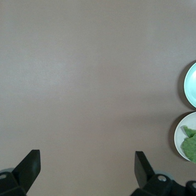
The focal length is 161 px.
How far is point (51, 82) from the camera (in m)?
0.599
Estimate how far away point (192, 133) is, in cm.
60.3
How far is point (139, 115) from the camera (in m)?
0.611
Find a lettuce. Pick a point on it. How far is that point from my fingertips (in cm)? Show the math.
Where the fingertips would meet: pixel (87, 158), depth ≈ 16.4 cm
Lettuce: pixel (194, 148), depth ≈ 60.6 cm
Ahead = object depth - fingertip depth = 60.6 - 16.4 = 44.2 cm
Right of the fingertips ≈ 38.0 cm
Down from the fingertips ≈ 12.9 cm
Total distance = √(ahead² + right² + down²) = √(44.2² + 38.0² + 12.9²) = 59.7 cm
